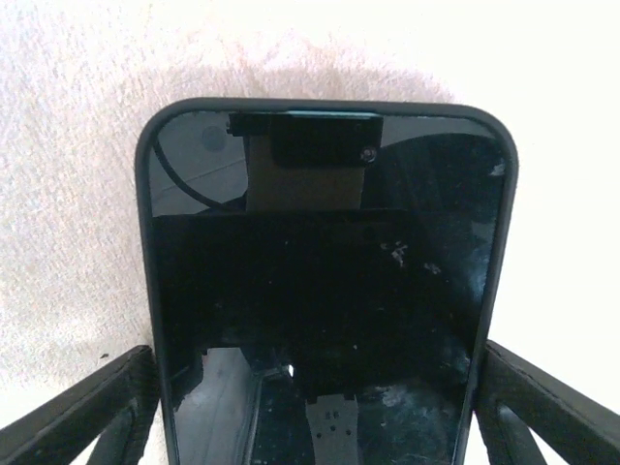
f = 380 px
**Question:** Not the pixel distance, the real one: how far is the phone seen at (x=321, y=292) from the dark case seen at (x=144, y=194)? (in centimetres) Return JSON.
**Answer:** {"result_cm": 4.1}

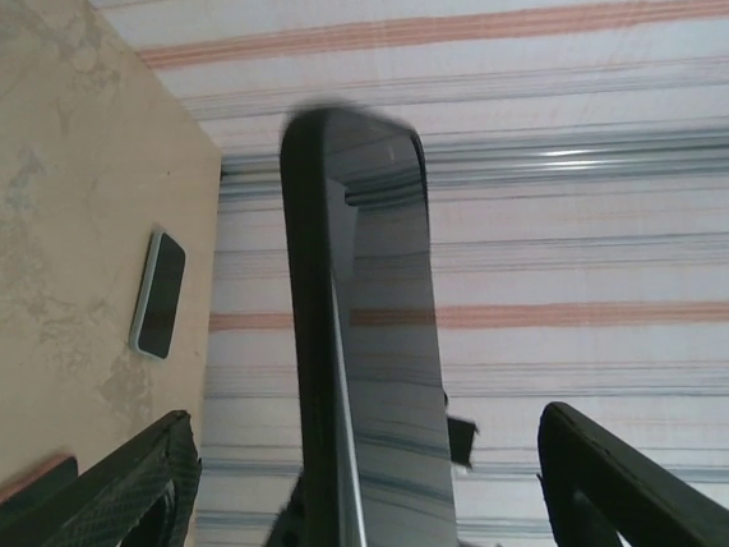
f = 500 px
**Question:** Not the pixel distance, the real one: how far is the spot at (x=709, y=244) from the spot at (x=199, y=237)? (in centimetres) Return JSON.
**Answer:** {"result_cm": 77.4}

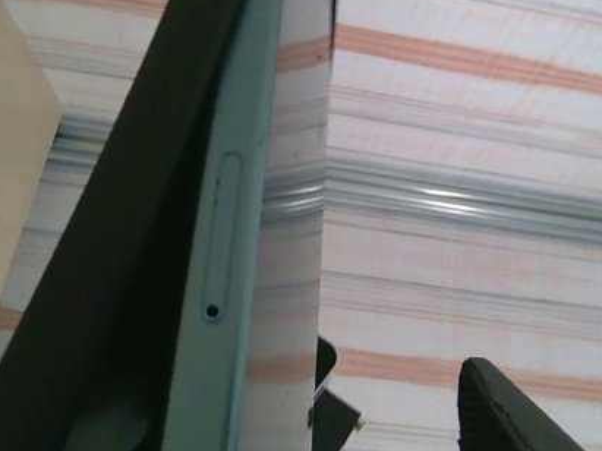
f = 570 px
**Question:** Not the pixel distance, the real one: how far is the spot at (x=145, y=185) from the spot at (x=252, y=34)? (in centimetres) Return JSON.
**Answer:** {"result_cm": 2.5}

